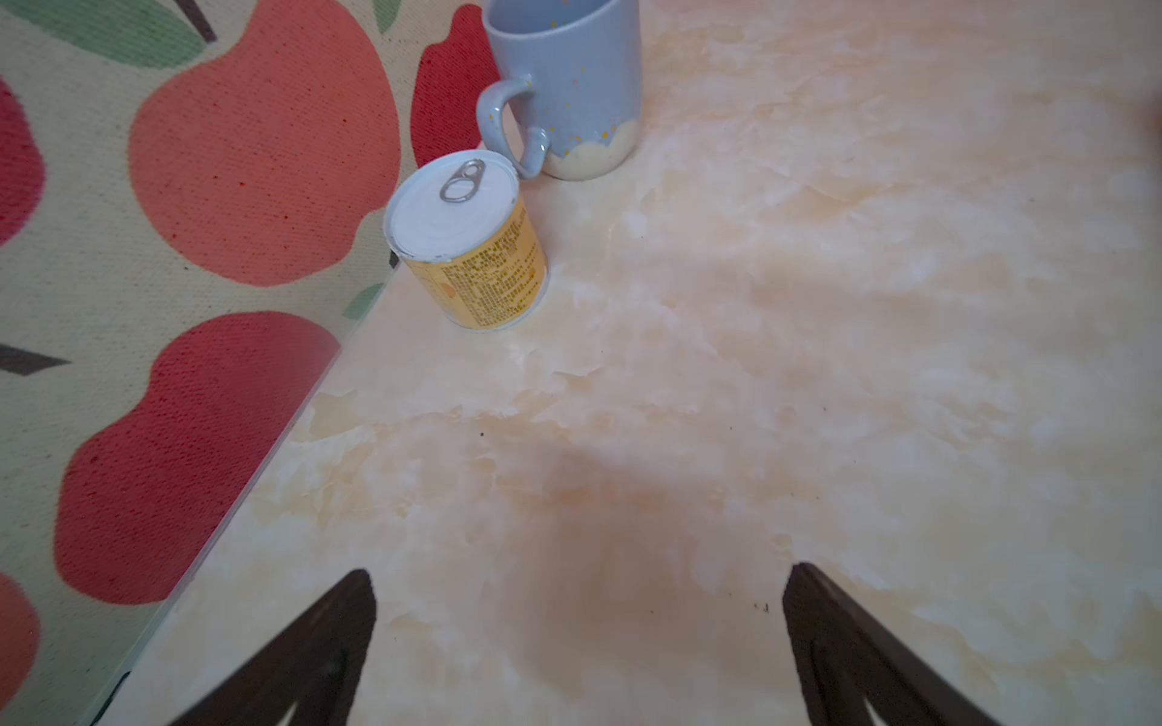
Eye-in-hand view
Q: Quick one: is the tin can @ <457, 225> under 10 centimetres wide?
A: Yes
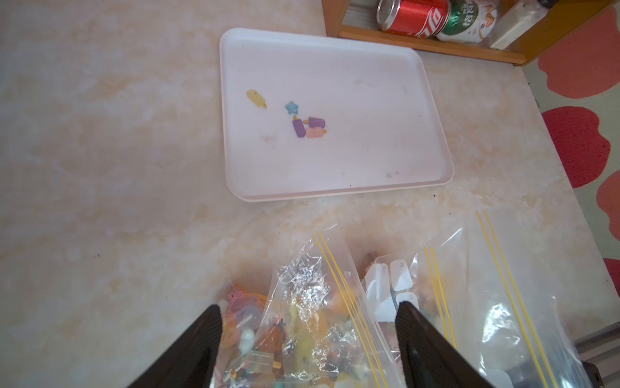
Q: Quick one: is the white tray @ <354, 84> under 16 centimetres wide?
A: No
